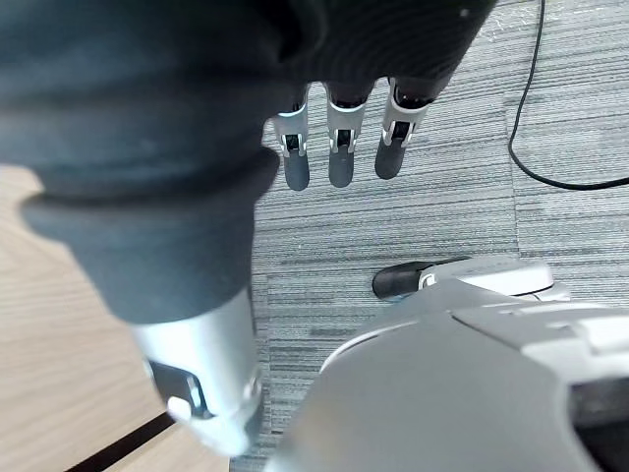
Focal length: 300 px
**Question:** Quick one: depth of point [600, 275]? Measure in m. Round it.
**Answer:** 0.49 m

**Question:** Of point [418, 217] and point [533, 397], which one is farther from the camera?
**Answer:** Point [418, 217]

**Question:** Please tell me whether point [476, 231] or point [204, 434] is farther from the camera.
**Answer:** Point [476, 231]

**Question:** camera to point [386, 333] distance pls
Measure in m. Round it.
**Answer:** 0.11 m

